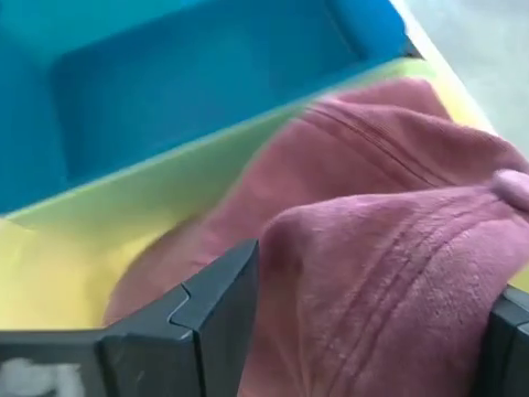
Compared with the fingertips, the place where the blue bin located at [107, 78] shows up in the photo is higher.
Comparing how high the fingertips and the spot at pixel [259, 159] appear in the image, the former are lower.
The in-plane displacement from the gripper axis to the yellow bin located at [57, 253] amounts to 16 cm left and 5 cm down.
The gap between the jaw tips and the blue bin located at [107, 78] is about 29 cm.
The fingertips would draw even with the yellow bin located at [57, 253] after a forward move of 9 cm.
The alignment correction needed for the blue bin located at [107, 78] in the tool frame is 18 cm left and 5 cm up.
